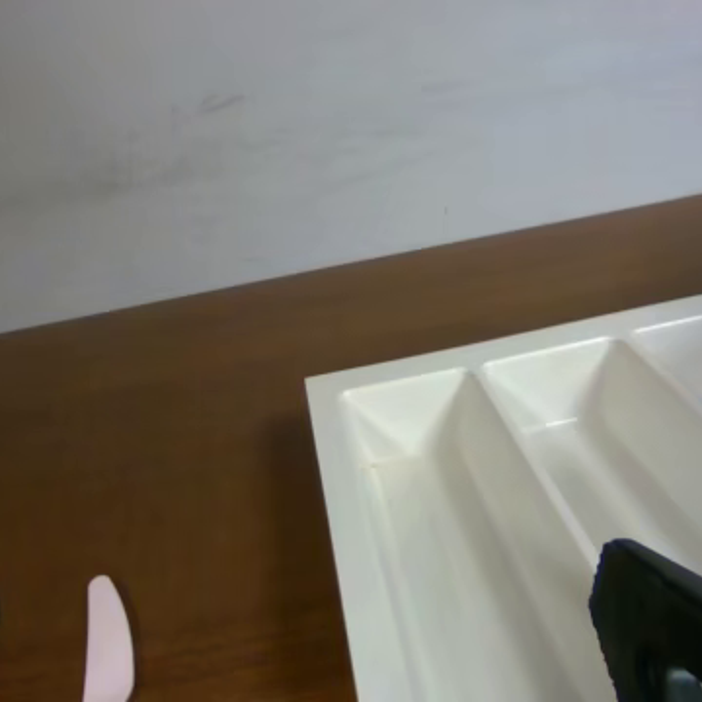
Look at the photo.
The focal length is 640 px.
the tray at pixel [693, 426] along-axis distance ahead of gripper: 17.0 cm
the tray at pixel [693, 426] side-to-side offset from the jaws: 17.8 cm to the right
